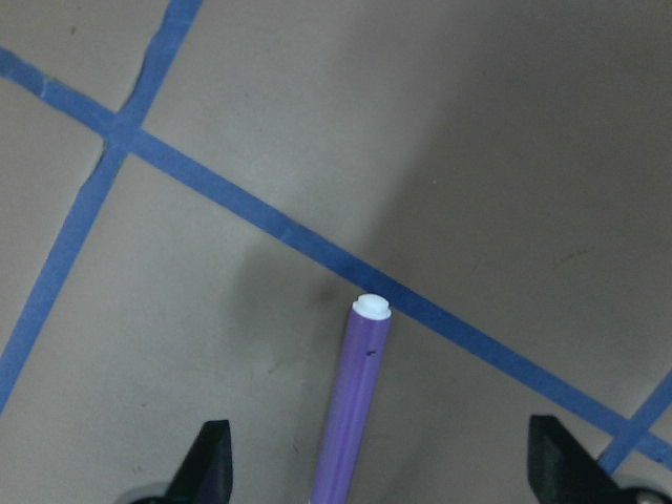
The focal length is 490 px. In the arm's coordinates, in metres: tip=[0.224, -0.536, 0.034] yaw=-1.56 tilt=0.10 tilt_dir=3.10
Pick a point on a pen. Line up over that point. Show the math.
Pen: pixel (352, 408)
Spot straight below the gripper: (371, 382)
Offset right in the image ≈ -0.008 m
Offset up in the image ≈ -0.012 m
Image right, in the arm's axes = (cos(yaw), sin(yaw)) = (cos(-1.56), sin(-1.56)) = (0.011, -1.000)
Image up, in the arm's axes = (-sin(yaw), cos(yaw)) = (1.000, 0.011)
Move = offset right × image right + offset up × image up = -0.008 × (0.011, -1.000) + (-0.012) × (1.000, 0.011) = (-0.012, 0.008) m
Target = tip + move = (0.224, -0.536) + (-0.012, 0.008) = (0.212, -0.528) m
Distance to move = √((-0.012)² + 0.008²) = 0.014 m
Lined up already (within 0.02 m)? 0.014 < 0.02, so yes
